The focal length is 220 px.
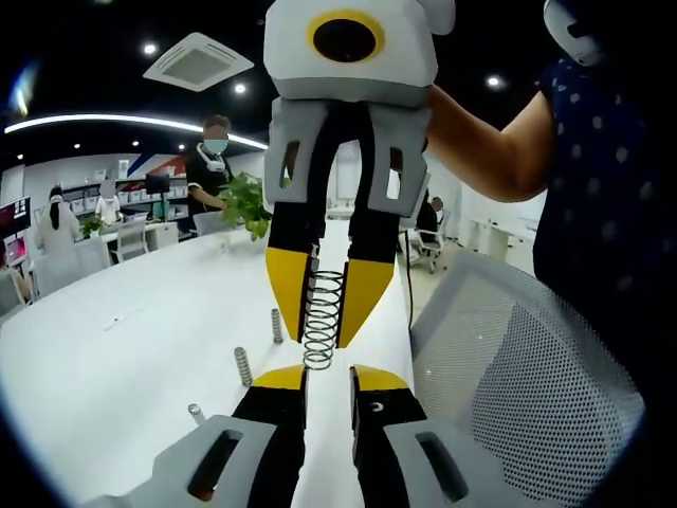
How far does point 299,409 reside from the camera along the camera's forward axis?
0.07m

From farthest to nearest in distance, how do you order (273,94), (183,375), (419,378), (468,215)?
(468,215)
(273,94)
(419,378)
(183,375)

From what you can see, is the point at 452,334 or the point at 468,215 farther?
the point at 468,215

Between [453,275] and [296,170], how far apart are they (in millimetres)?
304

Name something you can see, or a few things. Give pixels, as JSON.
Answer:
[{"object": "coiled steel spring", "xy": [323, 318]}]

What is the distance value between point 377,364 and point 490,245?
11.901ft

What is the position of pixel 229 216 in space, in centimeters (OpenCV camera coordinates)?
(-42.1, -18.5, 80.8)

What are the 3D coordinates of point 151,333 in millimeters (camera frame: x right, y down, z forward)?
(-339, 132, 296)

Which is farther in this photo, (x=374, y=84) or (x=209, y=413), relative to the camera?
(x=209, y=413)

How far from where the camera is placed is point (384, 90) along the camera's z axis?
0.268 ft

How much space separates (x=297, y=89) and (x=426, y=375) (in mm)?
347

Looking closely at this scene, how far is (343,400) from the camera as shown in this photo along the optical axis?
0.22m

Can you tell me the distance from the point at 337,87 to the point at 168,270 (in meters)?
0.83

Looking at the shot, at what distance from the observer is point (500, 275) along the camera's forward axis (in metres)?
0.22

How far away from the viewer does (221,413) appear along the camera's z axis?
18.4 centimetres

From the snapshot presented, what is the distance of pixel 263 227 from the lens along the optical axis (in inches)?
32.17

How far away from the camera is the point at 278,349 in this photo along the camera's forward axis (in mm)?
311

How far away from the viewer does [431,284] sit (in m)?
2.65
